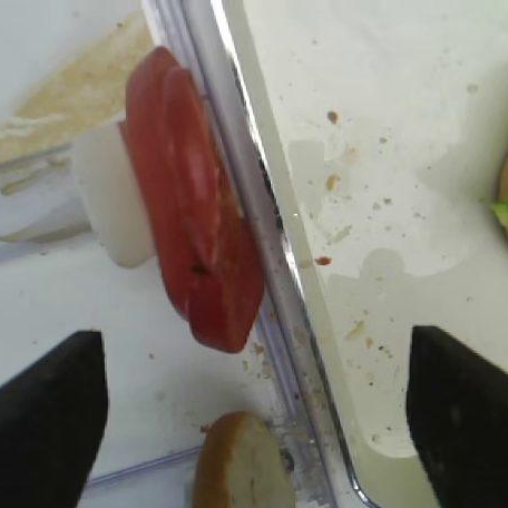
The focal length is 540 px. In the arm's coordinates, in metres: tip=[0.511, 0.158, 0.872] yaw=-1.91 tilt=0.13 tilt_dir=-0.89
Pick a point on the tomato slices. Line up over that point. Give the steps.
Tomato slices: at (195, 257)
Where the gripper would land: (245, 292)
Gap right in the image ~ -0.014 m
Gap up in the image ~ 0.015 m
Image right, in the arm's axes = (cos(yaw), sin(yaw)) = (cos(-1.91), sin(-1.91)) = (-0.333, -0.943)
Image up, in the arm's axes = (-sin(yaw), cos(yaw)) = (0.943, -0.333)
Move = gap right * image right + gap up * image up = -0.014 * (-0.333, -0.943) + 0.015 * (0.943, -0.333) = (0.019, 0.008) m
Goal = tip + move = (0.511, 0.158) + (0.019, 0.008) = (0.530, 0.166) m
Length of the move = sqrt(0.019**2 + 0.008**2) = 0.021 m
Lined up already (within 0.02 m)? 0.021 >= 0.02, so no
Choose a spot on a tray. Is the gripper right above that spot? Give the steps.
Tray: at (282, 262)
Where the gripper would land: (245, 292)
Gap right in the image ~ 0.017 m
Gap up in the image ~ -0.004 m
Image right, in the arm's axes = (cos(yaw), sin(yaw)) = (cos(-1.91), sin(-1.91)) = (-0.333, -0.943)
Image up, in the arm's axes = (-sin(yaw), cos(yaw)) = (0.943, -0.333)
Move = gap right * image right + gap up * image up = 0.017 * (-0.333, -0.943) + (-0.004) * (0.943, -0.333) = (-0.009, -0.015) m
Goal = tip + move = (0.511, 0.158) + (-0.009, -0.015) = (0.502, 0.143) m
Length of the move = sqrt((-0.009)**2 + (-0.015)**2) = 0.017 m
Lined up (within 0.02 m)? 0.017 < 0.02, so yes
